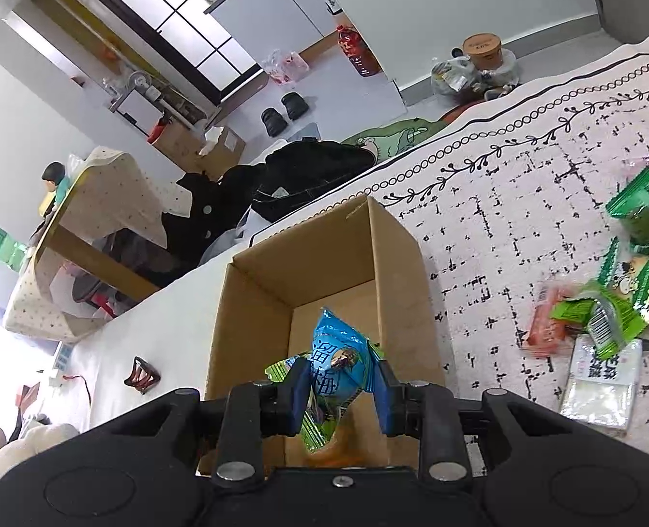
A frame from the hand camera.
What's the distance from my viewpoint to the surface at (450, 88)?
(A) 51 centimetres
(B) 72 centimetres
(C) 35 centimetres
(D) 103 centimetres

(D)

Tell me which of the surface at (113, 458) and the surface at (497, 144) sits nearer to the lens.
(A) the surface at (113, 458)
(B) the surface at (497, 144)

(A)

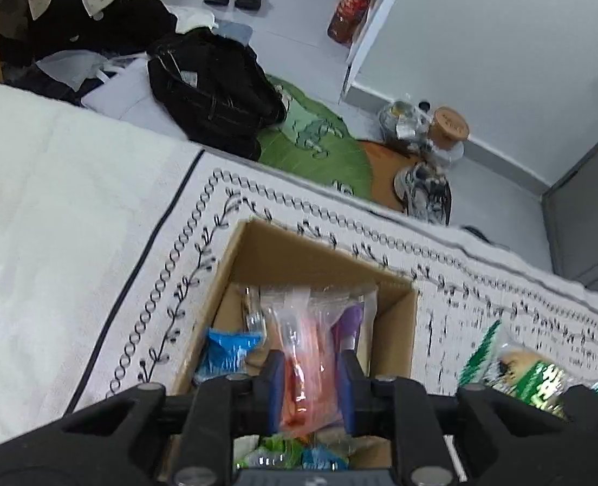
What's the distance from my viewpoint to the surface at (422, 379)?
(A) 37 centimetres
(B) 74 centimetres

(A)

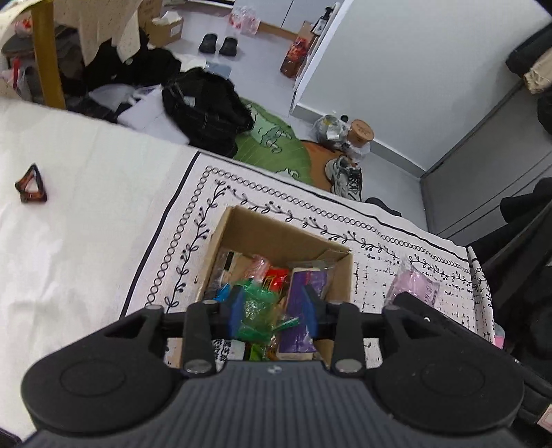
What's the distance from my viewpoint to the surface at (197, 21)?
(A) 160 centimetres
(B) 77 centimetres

(A)

